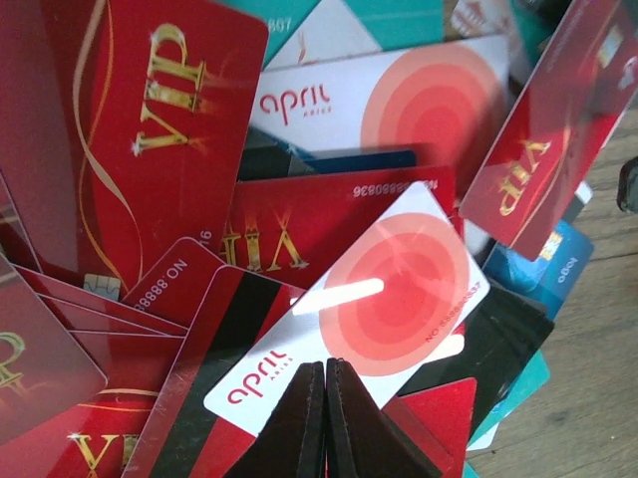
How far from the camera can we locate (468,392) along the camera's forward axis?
0.154m

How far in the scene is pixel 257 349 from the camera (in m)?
0.105

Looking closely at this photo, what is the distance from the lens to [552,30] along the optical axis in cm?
12.6

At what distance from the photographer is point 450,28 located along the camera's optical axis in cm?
11.6

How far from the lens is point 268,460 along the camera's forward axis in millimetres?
54

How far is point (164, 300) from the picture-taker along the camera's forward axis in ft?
0.327

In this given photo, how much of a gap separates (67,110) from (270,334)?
72 mm

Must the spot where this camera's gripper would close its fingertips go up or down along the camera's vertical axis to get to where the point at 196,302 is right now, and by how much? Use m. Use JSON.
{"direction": "up", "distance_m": 0.019}

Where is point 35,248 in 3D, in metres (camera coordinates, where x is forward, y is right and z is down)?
(0.091, -0.068, 0.001)

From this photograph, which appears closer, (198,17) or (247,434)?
(198,17)

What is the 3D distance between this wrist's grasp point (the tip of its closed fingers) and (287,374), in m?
0.020

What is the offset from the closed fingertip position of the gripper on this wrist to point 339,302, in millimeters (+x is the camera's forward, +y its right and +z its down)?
(15, 4, -18)

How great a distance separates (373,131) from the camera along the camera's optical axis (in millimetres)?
117

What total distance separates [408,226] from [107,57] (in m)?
0.085

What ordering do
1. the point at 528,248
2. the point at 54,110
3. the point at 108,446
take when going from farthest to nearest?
the point at 528,248
the point at 108,446
the point at 54,110

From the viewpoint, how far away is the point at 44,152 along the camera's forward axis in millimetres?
87

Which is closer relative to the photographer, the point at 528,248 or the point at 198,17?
the point at 198,17

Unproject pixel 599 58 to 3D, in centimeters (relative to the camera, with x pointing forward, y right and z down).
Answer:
(13.1, 9.4, -6.2)

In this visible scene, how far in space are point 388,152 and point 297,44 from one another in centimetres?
4.0

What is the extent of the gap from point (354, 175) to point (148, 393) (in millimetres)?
82

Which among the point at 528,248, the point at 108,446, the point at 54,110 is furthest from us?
the point at 528,248

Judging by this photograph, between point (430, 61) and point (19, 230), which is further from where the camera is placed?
point (430, 61)

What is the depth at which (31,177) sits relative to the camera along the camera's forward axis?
87 mm

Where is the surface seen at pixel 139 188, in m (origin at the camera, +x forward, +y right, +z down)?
(0.093, -0.044, -0.013)

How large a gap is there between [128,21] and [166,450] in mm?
108

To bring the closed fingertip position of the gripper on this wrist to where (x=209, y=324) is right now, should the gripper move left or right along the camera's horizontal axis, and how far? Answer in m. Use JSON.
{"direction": "left", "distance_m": 0.030}

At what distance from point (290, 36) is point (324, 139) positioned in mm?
28
